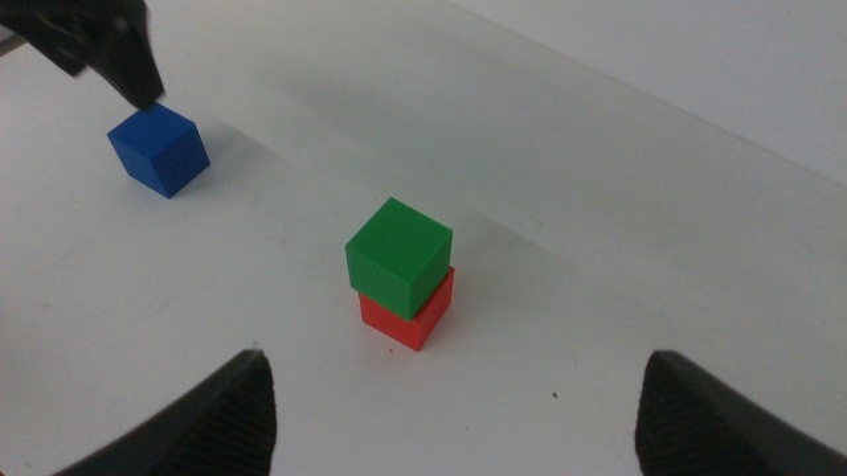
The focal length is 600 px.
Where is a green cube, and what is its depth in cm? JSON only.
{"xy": [399, 249], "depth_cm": 37.4}
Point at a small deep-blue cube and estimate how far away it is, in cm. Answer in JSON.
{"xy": [156, 143], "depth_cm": 48.0}
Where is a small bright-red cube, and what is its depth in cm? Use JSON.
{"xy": [406, 331], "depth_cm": 42.8}
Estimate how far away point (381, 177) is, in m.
0.54
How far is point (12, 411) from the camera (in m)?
0.41
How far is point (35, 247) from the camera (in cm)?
48.3
